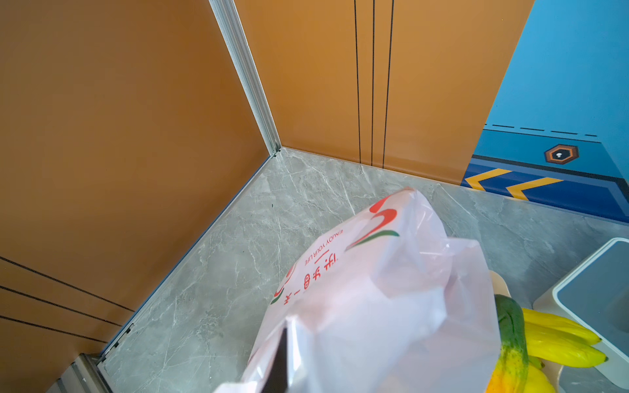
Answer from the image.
### Which is at a greater distance from the camera, the spot at pixel (496, 67) or the spot at pixel (177, 251)?
the spot at pixel (177, 251)

### The spot at pixel (276, 110) is it farther from camera than the spot at pixel (414, 53)? Reply YES or NO.
YES

### What depth does the camera see the spot at pixel (384, 168) at? Give it in centimeters. A rough figure will do.
approx. 69 cm

### Tell me the distance from the camera to the spot at pixel (538, 171). Give it in centimeters. A rough figure will do.
approx. 48 cm

### Estimate the distance that separates the spot at pixel (276, 110) and the spot at pixel (538, 171). Give it in centimeters. A rough figure will do.
approx. 70 cm

